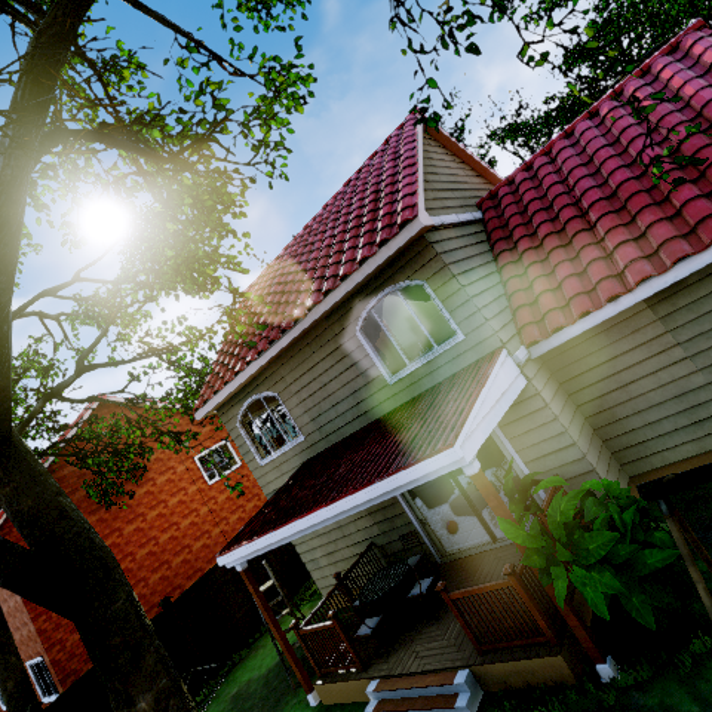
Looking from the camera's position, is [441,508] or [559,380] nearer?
[559,380]

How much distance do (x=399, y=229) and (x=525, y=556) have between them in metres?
5.46

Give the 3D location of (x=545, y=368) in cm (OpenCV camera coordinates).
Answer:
(355, 19, 931)

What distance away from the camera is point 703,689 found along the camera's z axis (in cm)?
535

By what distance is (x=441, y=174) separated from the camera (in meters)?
11.4

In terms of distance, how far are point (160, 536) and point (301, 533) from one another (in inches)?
521

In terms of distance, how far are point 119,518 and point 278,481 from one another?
29.6 ft

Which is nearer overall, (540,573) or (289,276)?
(540,573)

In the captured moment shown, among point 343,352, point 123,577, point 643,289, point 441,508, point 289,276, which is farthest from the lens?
point 441,508

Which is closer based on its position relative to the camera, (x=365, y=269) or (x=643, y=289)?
(x=643, y=289)

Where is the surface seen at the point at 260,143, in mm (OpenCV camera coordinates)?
(-1174, -2609, 5502)

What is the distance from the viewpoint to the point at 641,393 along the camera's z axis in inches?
344

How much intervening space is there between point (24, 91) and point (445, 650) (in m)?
8.60

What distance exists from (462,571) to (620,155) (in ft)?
28.2

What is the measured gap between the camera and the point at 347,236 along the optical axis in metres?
10.3

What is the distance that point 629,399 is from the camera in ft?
29.1

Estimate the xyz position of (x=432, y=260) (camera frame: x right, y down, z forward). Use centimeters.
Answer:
(140, -182, 882)

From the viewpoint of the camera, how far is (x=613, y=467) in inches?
355

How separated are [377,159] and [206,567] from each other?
54.9 feet

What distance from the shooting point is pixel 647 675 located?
5862mm

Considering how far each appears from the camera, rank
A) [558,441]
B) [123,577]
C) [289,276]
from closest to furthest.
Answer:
1. [123,577]
2. [558,441]
3. [289,276]

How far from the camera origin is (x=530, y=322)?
908 centimetres

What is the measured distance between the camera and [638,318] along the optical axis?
27.5 feet
